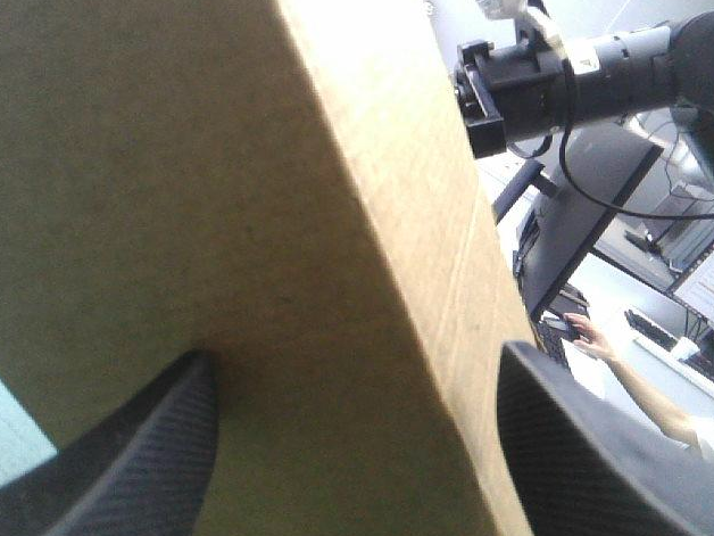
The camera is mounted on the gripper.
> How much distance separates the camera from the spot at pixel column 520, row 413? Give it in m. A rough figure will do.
0.11 m
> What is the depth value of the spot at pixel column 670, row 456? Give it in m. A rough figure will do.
0.08 m
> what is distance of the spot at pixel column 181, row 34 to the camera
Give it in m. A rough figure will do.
0.09 m
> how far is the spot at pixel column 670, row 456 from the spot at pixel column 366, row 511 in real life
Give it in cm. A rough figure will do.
7 cm
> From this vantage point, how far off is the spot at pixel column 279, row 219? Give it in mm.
101 mm
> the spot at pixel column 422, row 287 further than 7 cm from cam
yes
